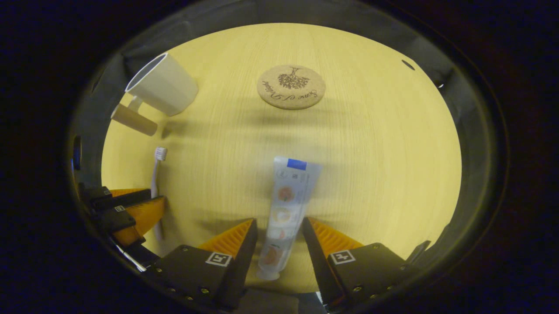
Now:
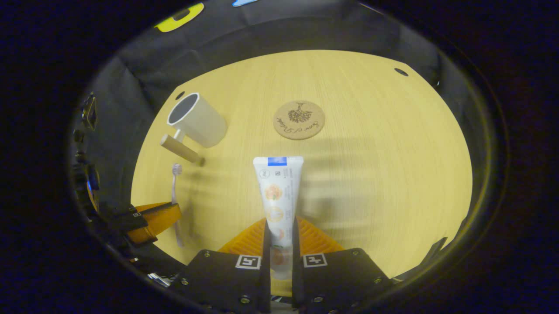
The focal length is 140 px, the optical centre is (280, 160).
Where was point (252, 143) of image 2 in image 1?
[227, 110]
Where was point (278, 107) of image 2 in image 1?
[266, 69]
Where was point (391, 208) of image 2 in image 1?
[390, 204]
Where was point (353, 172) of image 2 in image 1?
[355, 158]
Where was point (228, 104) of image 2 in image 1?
[205, 66]
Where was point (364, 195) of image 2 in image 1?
[365, 187]
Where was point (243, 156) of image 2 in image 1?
[213, 126]
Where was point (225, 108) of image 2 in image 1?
[201, 70]
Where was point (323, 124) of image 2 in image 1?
[323, 94]
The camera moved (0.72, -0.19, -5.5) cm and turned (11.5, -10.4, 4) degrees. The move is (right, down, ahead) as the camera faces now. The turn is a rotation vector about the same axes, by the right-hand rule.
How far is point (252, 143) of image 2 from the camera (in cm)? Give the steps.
Same point in image 1: (227, 110)
Lens distortion: too large to triangulate
Estimated depth ≈ 23.6 cm
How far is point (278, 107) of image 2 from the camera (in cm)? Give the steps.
Same point in image 1: (266, 69)
Lens distortion: too large to triangulate
Estimated depth ≈ 26.0 cm
